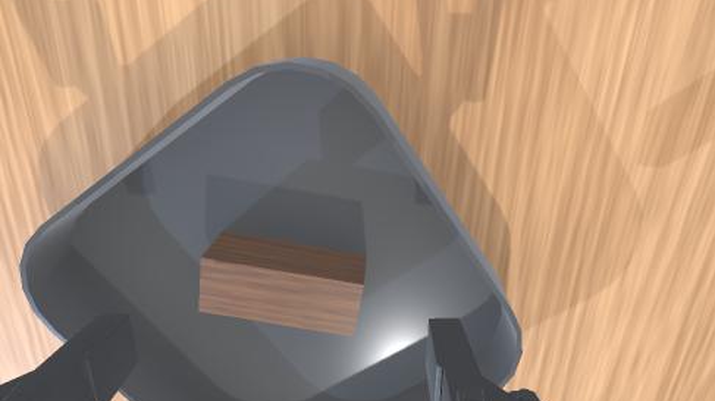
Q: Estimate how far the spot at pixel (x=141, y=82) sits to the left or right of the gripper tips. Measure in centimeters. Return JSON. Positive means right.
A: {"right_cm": -5.9}
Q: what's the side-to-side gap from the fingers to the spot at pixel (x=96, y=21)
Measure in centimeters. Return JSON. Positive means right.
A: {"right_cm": -7.3}
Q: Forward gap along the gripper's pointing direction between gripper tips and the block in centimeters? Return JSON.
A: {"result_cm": 2.0}
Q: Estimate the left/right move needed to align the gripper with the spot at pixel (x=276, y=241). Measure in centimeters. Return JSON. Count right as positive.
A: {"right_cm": -0.9}
